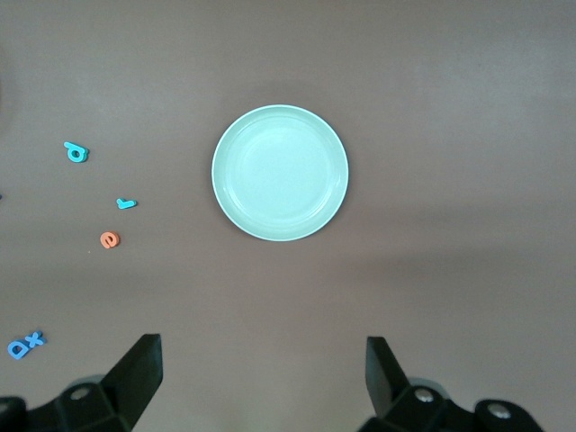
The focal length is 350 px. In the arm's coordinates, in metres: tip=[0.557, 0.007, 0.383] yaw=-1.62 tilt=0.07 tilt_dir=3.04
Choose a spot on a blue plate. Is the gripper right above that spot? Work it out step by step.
Blue plate: pixel (279, 164)
Going straight down, the gripper lands at: (281, 210)
Error right in the image ≈ -0.003 m
Error up in the image ≈ 0.072 m
Image right, in the arm's axes = (cos(yaw), sin(yaw)) = (cos(-1.62), sin(-1.62)) = (-0.049, -0.999)
Image up, in the arm's axes = (-sin(yaw), cos(yaw)) = (0.999, -0.049)
Move = error right × image right + error up × image up = -0.003 × (-0.049, -0.999) + 0.072 × (0.999, -0.049) = (0.072, -0.001) m
Target = tip + move = (0.557, 0.007) + (0.072, -0.001) = (0.629, 0.006) m
Length of the move = √(0.072² + (-0.001)²) = 0.072 m
Lined up (within 0.02 m)? 0.072 ≥ 0.02, so no
